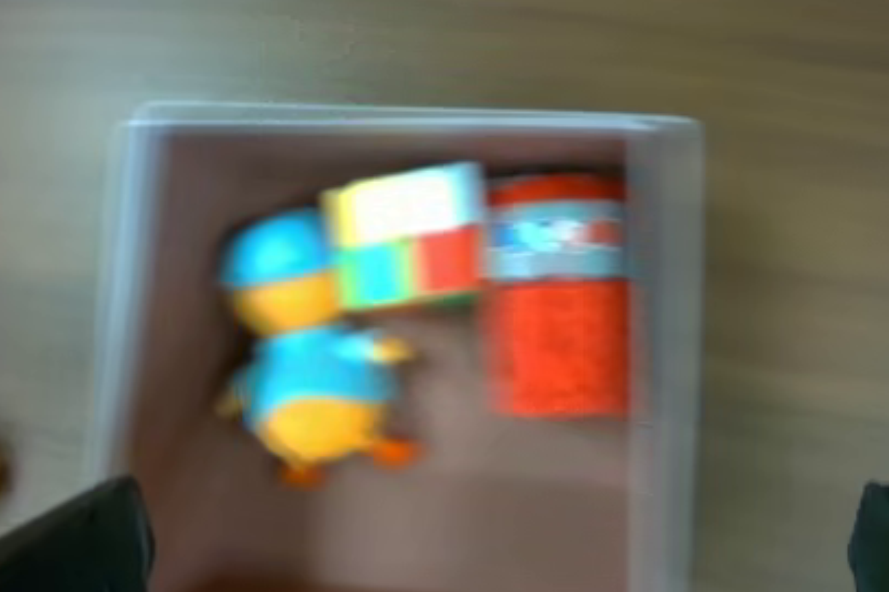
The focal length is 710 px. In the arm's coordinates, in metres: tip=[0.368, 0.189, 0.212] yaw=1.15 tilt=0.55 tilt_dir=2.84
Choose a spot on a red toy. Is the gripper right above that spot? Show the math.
Red toy: pixel (560, 291)
Spot straight below the gripper: (539, 404)
Offset right in the picture ≈ 0.006 m
Offset up in the picture ≈ 0.040 m
Picture right, in the arm's axes = (cos(yaw), sin(yaw)) = (cos(1.15), sin(1.15)) = (0.408, 0.913)
Picture up, in the arm's axes = (-sin(yaw), cos(yaw)) = (-0.913, 0.408)
Move = offset right × picture right + offset up × picture up = 0.006 × (0.408, 0.913) + 0.040 × (-0.913, 0.408) = (-0.034, 0.022) m
Goal = tip + move = (0.368, 0.189) + (-0.034, 0.022) = (0.334, 0.211) m
Length of the move = √((-0.034)² + 0.022²) = 0.040 m
Lined up (within 0.02 m)? 0.040 ≥ 0.02, so no
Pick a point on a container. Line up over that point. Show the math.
Container: pixel (501, 547)
Spot straight below the gripper: (539, 404)
Offset right in the picture ≈ -0.019 m
Offset up in the picture ≈ -0.069 m
Picture right, in the arm's axes = (cos(yaw), sin(yaw)) = (cos(1.15), sin(1.15)) = (0.408, 0.913)
Picture up, in the arm's axes = (-sin(yaw), cos(yaw)) = (-0.913, 0.408)
Move = offset right × picture right + offset up × picture up = -0.019 × (0.408, 0.913) + (-0.069) × (-0.913, 0.408) = (0.055, -0.045) m
Goal = tip + move = (0.368, 0.189) + (0.055, -0.045) = (0.423, 0.144) m
Length of the move = √(0.055² + (-0.045)²) = 0.071 m
Lined up already (within 0.02 m)? 0.071 ≥ 0.02, so no
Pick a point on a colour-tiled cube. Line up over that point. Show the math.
Colour-tiled cube: pixel (405, 215)
Spot straight below the gripper: (539, 404)
Offset right in the picture ≈ -0.055 m
Offset up in the picture ≈ 0.071 m
Picture right, in the arm's axes = (cos(yaw), sin(yaw)) = (cos(1.15), sin(1.15)) = (0.408, 0.913)
Picture up, in the arm's axes = (-sin(yaw), cos(yaw)) = (-0.913, 0.408)
Move = offset right × picture right + offset up × picture up = -0.055 × (0.408, 0.913) + 0.071 × (-0.913, 0.408) = (-0.087, -0.021) m
Goal = tip + move = (0.368, 0.189) + (-0.087, -0.021) = (0.281, 0.168) m
Length of the move = √((-0.087)² + (-0.021)²) = 0.089 m
Lined up already (within 0.02 m)? 0.089 ≥ 0.02, so no
